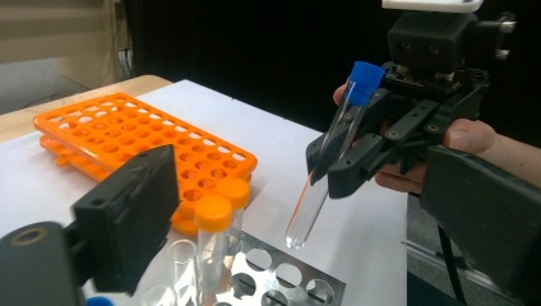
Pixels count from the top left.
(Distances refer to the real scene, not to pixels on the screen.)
Measured point to point, the point at [230, 112] and the point at [109, 88] are 252 mm apart.
The camera depth at the point at [52, 37] is 1376 mm.
The distance of the point at [402, 131] from the point at [52, 37] is about 1779 mm.
The distance between the lens and the point at [230, 112] is 537 mm.
distance from the point at [254, 255] to the point at [331, 167] is roughly 96 mm
